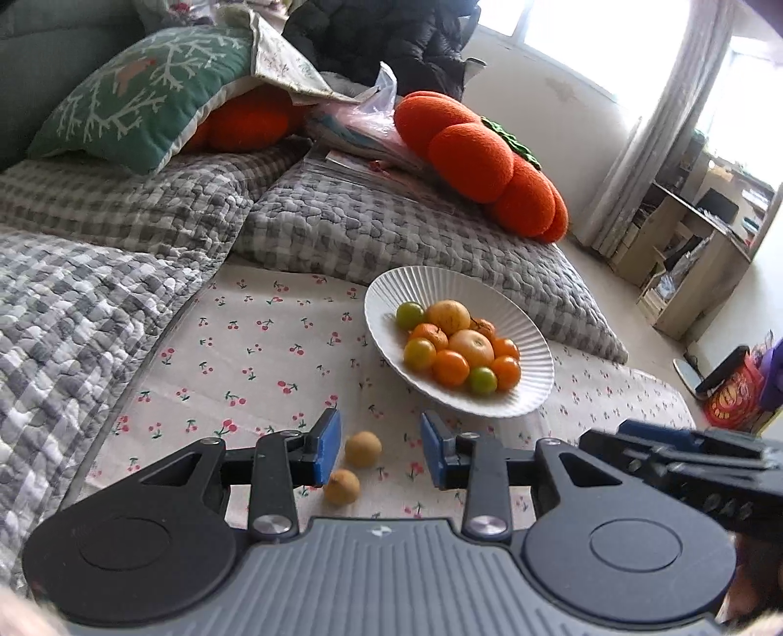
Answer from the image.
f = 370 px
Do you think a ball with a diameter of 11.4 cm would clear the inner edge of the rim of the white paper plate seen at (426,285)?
Yes
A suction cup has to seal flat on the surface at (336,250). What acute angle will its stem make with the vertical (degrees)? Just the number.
67
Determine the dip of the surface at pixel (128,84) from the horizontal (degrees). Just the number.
44
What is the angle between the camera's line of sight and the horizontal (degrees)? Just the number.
38
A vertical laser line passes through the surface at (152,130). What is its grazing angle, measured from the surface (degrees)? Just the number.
36
